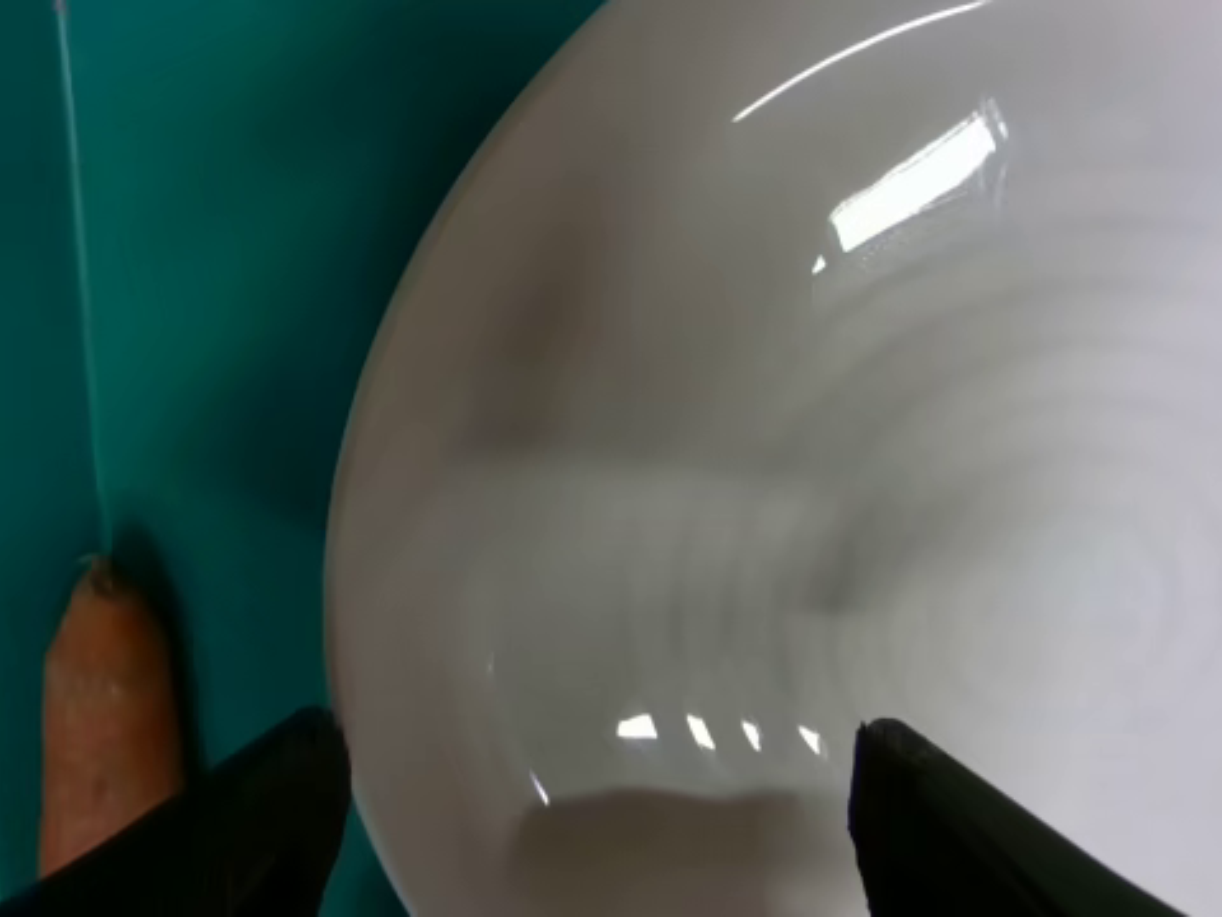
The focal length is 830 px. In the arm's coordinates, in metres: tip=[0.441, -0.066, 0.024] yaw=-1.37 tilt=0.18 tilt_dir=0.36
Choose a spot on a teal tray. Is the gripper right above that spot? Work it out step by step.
Teal tray: pixel (156, 169)
Going straight down, the gripper lands at: (601, 659)
Error right in the image ≈ -0.057 m
Error up in the image ≈ 0.065 m
Image right, in the arm's axes = (cos(yaw), sin(yaw)) = (cos(-1.37), sin(-1.37)) = (0.199, -0.980)
Image up, in the arm's axes = (-sin(yaw), cos(yaw)) = (0.980, 0.199)
Move = error right × image right + error up × image up = -0.057 × (0.199, -0.980) + 0.065 × (0.980, 0.199) = (0.052, 0.069) m
Goal = tip + move = (0.441, -0.066) + (0.052, 0.069) = (0.493, 0.003) m
Length of the move = √(0.052² + 0.069²) = 0.086 m
Lined up (within 0.02 m)? 0.086 ≥ 0.02, so no
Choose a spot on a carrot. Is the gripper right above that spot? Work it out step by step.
Carrot: pixel (110, 737)
Going straight down, the gripper lands at: (601, 659)
Error right in the image ≈ -0.066 m
Error up in the image ≈ -0.009 m
Image right, in the arm's axes = (cos(yaw), sin(yaw)) = (cos(-1.37), sin(-1.37)) = (0.199, -0.980)
Image up, in the arm's axes = (-sin(yaw), cos(yaw)) = (0.980, 0.199)
Move = error right × image right + error up × image up = -0.066 × (0.199, -0.980) + (-0.009) × (0.980, 0.199) = (-0.022, 0.063) m
Goal = tip + move = (0.441, -0.066) + (-0.022, 0.063) = (0.419, -0.003) m
Length of the move = √((-0.022)² + 0.063²) = 0.067 m
Lined up (within 0.02 m)? 0.067 ≥ 0.02, so no
